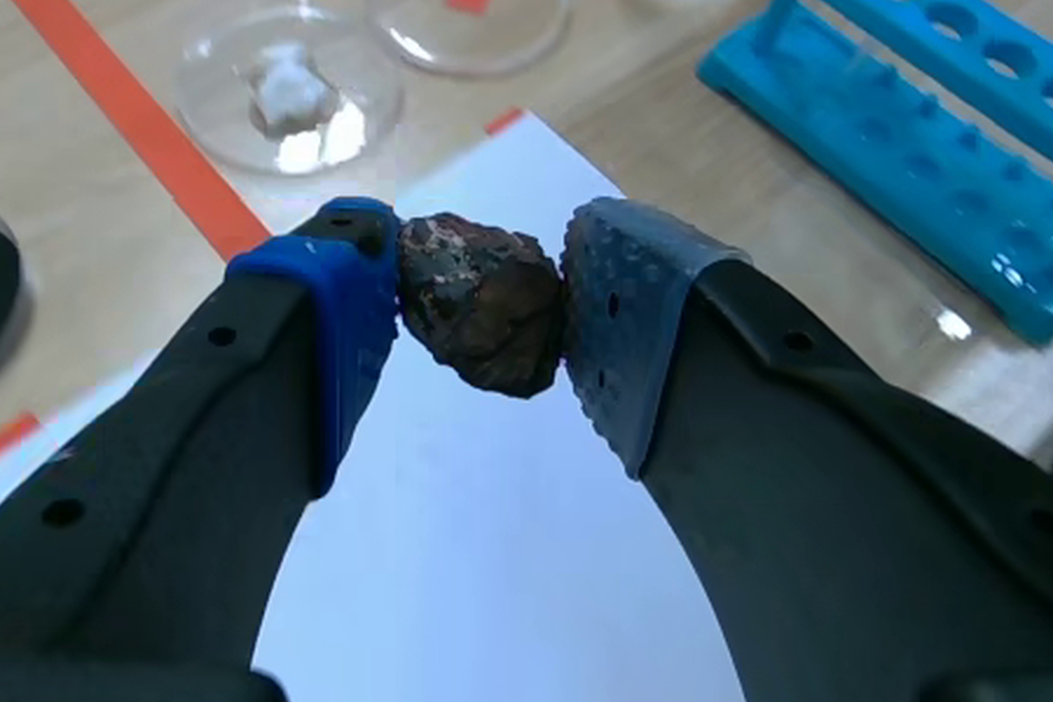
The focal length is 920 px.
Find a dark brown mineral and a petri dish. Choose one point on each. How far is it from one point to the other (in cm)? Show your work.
Dark brown mineral: at (480, 288), depth ≈ 14.0 cm
Petri dish: at (466, 1), depth ≈ 41.8 cm
Gap in the image plane ≈ 12.1 cm
Depth gap = 41.8 - 14.0 = 27.8 cm
Total distance = √(gap in the image plane² + depth gap²) = √(12.1² + 27.8²) = 30.3 cm
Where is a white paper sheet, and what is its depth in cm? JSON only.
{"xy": [492, 623], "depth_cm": 27.1}
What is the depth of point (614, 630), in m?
0.270
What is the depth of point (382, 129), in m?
0.374
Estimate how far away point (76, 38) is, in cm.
39.8
